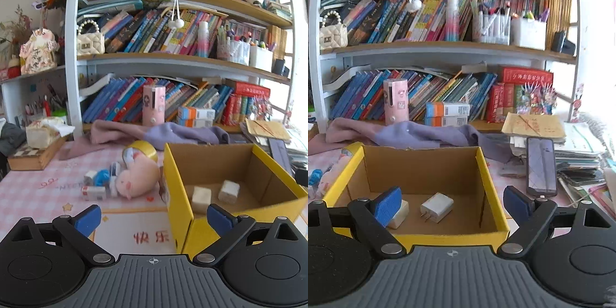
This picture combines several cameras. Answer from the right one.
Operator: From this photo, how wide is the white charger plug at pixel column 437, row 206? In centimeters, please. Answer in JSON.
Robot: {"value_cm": 6.3}
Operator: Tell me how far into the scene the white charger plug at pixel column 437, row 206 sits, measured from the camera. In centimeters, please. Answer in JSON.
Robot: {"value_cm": 36.6}
